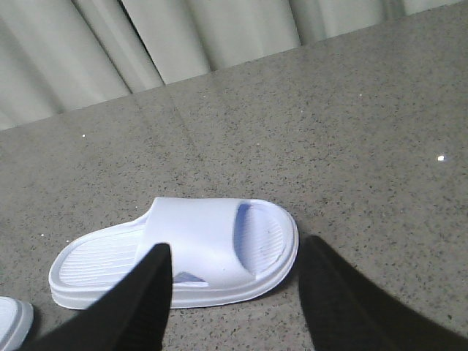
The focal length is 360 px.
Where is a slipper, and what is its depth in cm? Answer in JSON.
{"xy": [235, 245], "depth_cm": 28.1}
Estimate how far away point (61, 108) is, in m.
0.761
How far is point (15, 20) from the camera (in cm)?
65.3
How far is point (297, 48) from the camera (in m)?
0.610
